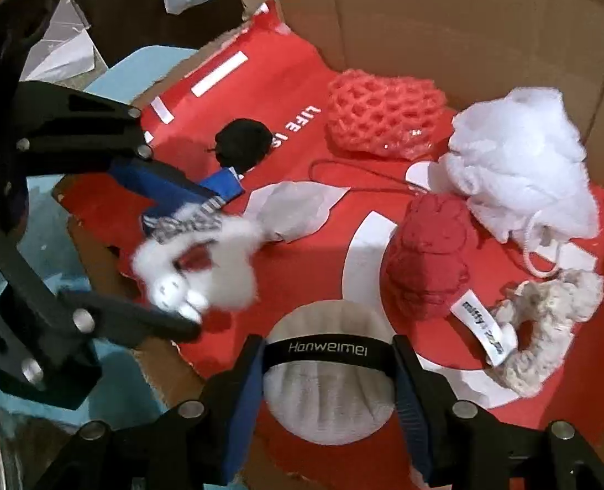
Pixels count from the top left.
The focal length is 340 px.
the surface at <126, 234> to the round cream puff at <330, 392> depth separation: 0.130 m.
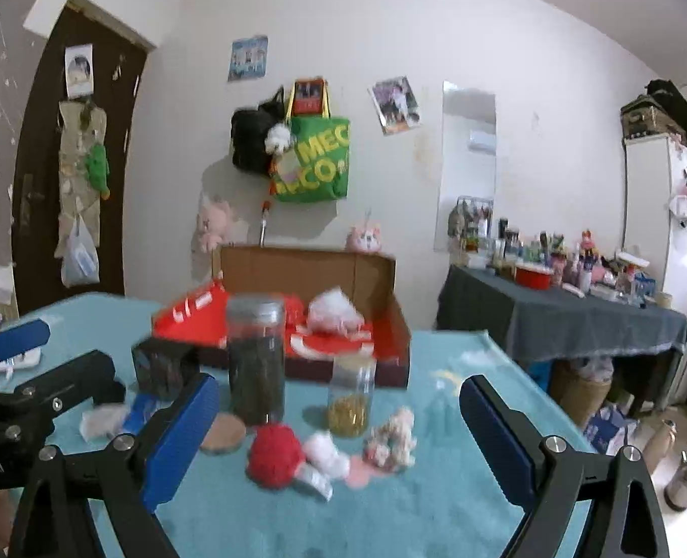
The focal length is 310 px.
the surface at <95, 153> to the red yarn ball at <275, 454> depth separation: 0.872 m.
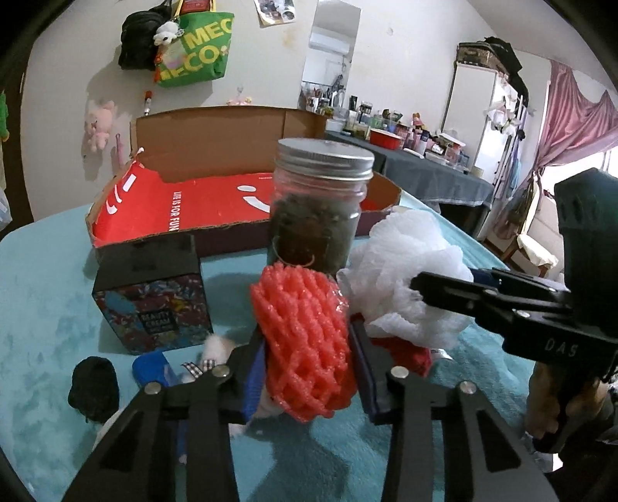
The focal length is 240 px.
the surface at <443, 361> to the surface at <248, 397> depth separation: 0.095 m.
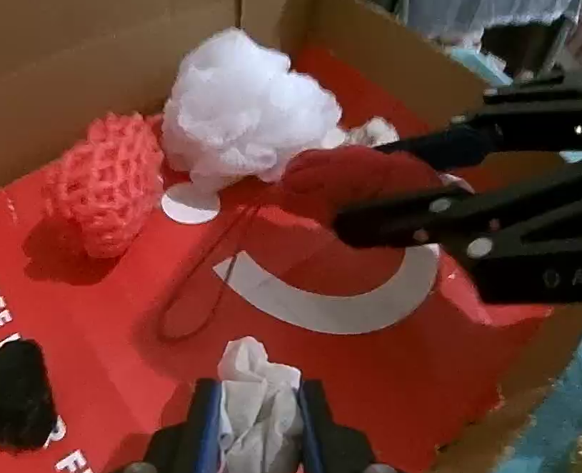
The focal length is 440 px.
the open cardboard box at <29, 23> to the crumpled white tissue at <258, 441> depth separation: 0.060 m.
